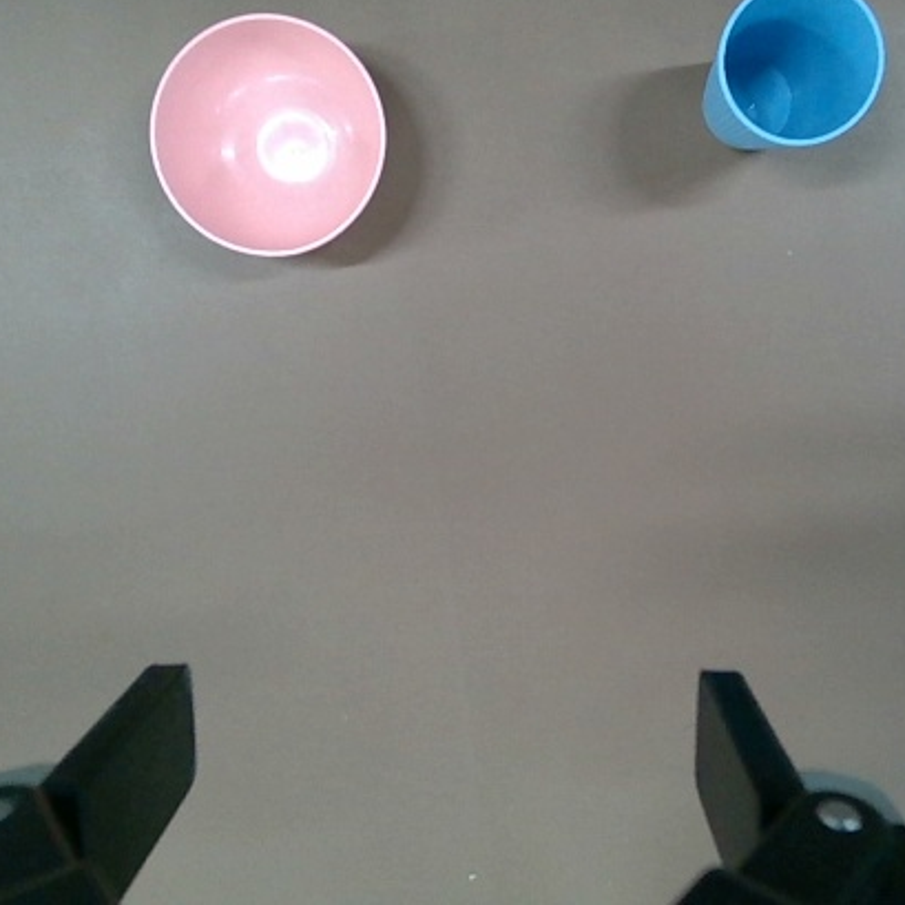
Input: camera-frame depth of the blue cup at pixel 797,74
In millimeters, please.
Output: ~506 mm
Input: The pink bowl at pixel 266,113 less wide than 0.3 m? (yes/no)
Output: yes
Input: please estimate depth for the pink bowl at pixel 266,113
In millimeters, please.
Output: ~524 mm
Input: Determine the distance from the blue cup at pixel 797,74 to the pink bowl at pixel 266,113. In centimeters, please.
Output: ~32.1 cm
